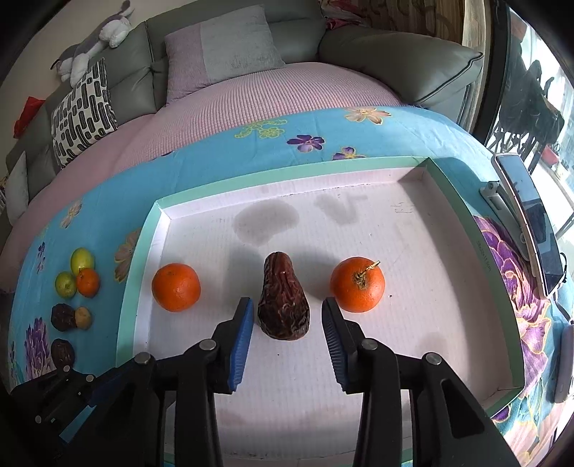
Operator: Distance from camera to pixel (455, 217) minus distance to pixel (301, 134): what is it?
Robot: -11.8 centimetres
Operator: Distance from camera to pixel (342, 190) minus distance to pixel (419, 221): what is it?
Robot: 3.2 centimetres
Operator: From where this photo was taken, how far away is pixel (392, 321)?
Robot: 13.2 centimetres
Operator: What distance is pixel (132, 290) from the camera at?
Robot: 15.0 centimetres
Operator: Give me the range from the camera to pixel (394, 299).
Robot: 14.0 centimetres
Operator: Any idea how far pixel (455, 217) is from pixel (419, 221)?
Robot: 3.7 centimetres
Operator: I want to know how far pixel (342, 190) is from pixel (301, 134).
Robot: 12.5 centimetres
